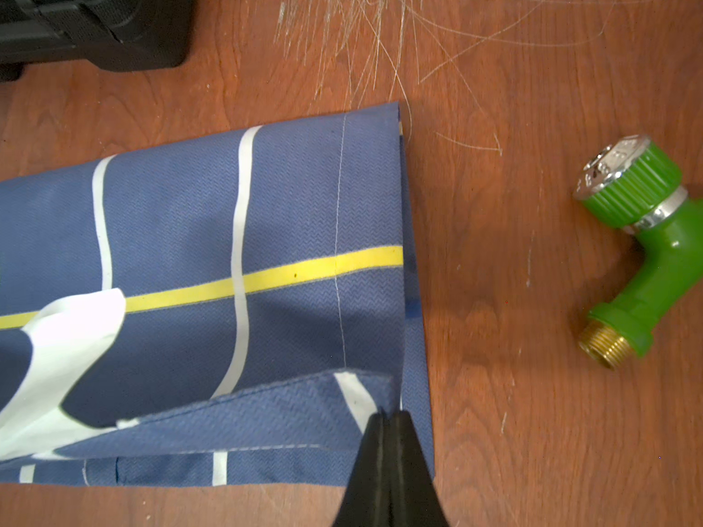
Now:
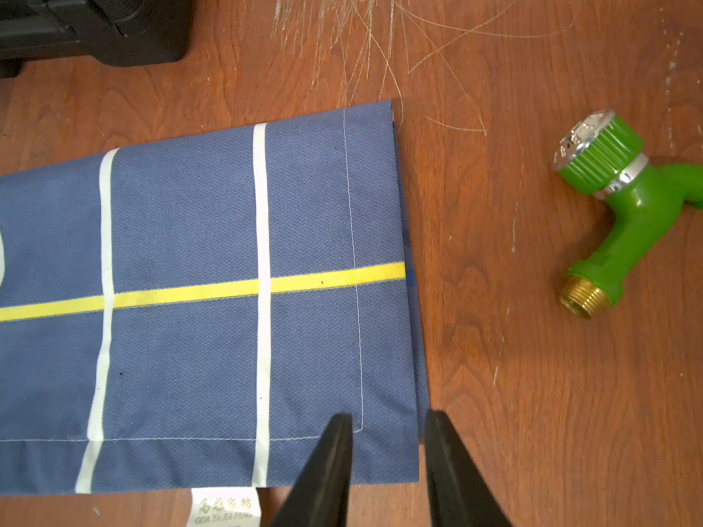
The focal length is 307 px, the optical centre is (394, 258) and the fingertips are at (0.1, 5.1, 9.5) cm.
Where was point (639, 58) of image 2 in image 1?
[677, 72]
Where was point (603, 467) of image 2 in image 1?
out of view
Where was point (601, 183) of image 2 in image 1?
[631, 218]
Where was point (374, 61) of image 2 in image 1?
[382, 70]
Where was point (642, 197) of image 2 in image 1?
[678, 237]
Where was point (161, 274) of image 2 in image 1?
[149, 277]
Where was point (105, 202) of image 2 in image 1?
[97, 207]
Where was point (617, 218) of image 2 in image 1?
[648, 256]
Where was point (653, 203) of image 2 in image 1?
[690, 243]
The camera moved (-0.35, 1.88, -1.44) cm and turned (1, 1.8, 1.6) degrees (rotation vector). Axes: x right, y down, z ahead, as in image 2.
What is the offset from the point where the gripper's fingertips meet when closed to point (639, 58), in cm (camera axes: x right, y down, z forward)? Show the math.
Same point in image 1: (677, 72)
Lens distortion: small, but non-square pixels can throw off triangulation
Depth ~ 19.6 cm
Right of the camera ~ 15.8 cm
Down from the camera ~ -11.9 cm
From the fingertips = (right, down, depth) - fingertips = (15.8, -11.9, 19.6) - (0.1, 5.1, 9.5) = (15.7, -17.0, 10.1) cm
Between the fingers? no
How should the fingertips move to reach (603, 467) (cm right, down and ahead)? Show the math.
Same point in image 1: out of view, so can't triangulate
Depth ~ 16.3 cm
Right of the camera ~ 11.2 cm
Down from the camera ~ 10.4 cm
From the fingertips = (right, down, depth) - fingertips = (11.2, 10.4, 16.3) - (0.1, 5.1, 9.5) = (11.1, 5.3, 6.8) cm
Between the fingers? no
